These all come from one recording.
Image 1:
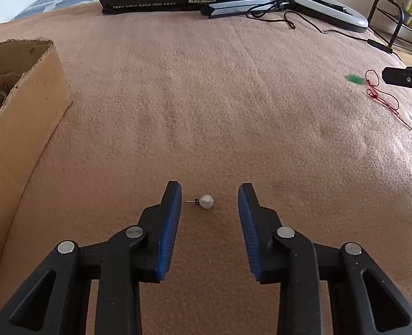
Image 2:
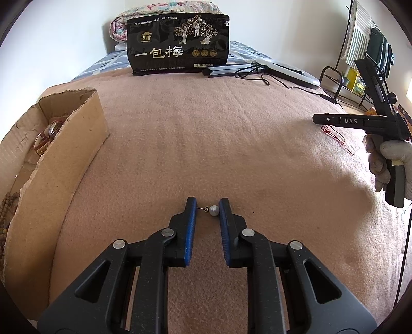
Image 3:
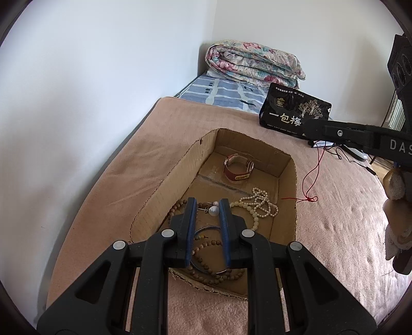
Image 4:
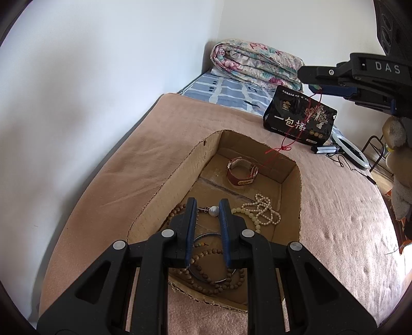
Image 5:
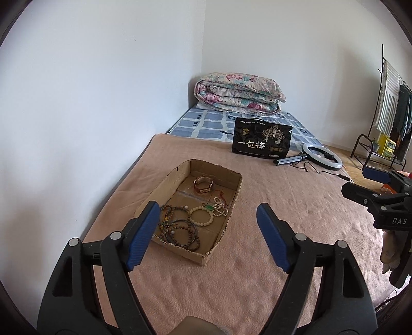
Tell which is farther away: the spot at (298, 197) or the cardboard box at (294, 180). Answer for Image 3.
spot at (298, 197)
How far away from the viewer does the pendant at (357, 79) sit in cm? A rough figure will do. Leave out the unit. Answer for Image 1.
24
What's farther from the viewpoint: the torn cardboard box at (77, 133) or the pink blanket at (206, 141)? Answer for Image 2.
pink blanket
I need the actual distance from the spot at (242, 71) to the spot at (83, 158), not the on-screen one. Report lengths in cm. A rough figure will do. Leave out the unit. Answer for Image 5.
164
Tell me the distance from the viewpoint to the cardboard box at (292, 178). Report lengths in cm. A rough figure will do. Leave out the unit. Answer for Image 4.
26
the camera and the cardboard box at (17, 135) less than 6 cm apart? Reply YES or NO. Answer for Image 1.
NO
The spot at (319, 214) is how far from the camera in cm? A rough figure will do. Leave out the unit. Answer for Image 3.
25
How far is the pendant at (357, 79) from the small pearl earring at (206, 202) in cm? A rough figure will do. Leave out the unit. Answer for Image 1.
27
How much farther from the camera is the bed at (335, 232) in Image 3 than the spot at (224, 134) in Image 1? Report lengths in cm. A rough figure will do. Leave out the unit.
4
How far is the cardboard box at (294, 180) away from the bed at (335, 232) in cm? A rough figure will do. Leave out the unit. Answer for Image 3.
16
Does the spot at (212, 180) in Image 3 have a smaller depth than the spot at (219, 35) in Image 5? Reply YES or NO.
YES
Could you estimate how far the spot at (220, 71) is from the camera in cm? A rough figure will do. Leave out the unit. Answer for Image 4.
97
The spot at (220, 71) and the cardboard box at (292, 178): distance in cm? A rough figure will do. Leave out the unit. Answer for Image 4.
97
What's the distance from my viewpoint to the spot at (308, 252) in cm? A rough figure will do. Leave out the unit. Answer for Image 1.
7
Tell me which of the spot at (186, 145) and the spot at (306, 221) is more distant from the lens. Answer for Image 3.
spot at (186, 145)
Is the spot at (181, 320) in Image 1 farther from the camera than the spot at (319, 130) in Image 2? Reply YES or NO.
NO
